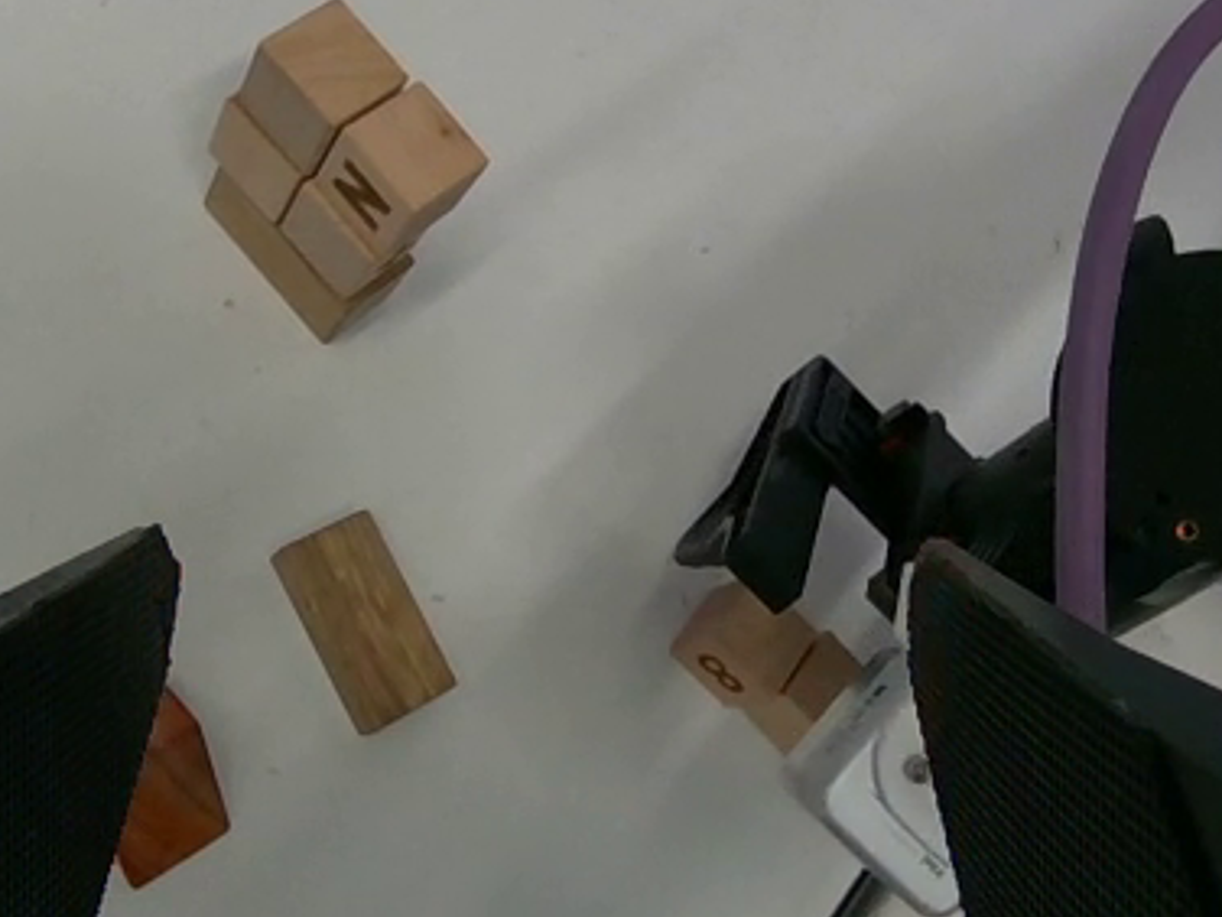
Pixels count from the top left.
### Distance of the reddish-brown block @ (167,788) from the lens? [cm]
32.8

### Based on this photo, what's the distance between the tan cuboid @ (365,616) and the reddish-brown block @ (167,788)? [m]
0.072

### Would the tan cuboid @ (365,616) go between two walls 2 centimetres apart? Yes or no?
No.

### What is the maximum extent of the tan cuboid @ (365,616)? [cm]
5.9

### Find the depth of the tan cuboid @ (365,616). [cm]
37.1

